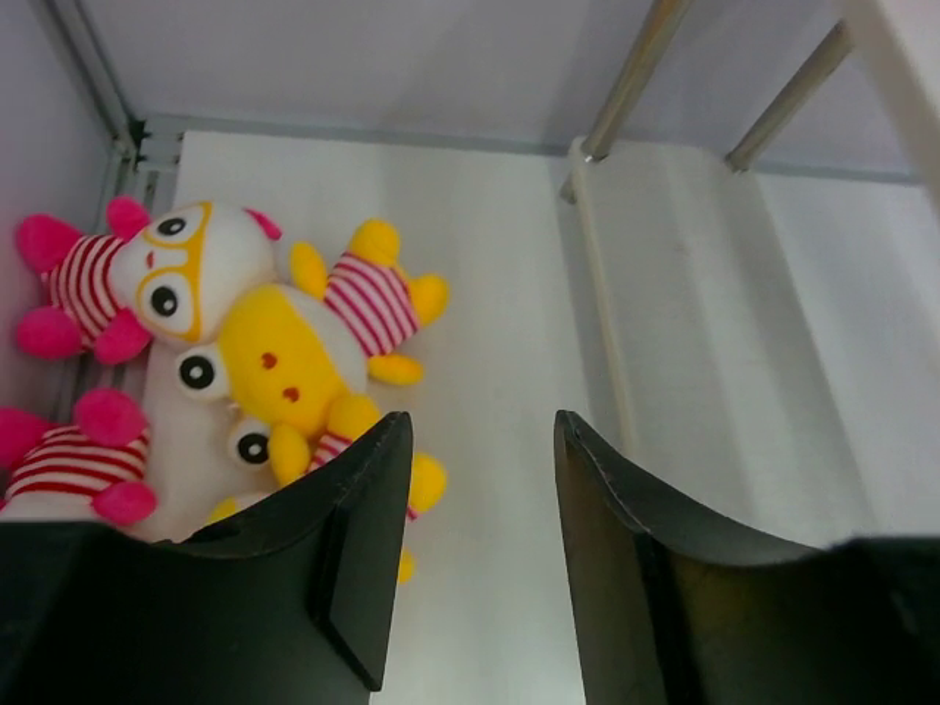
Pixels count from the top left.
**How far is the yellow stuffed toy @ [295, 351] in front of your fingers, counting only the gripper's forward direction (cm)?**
17.3 cm

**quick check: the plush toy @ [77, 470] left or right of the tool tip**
left

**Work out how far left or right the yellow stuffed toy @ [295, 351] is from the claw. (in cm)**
12.8 cm left

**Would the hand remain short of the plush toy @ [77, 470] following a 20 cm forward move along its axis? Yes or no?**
no

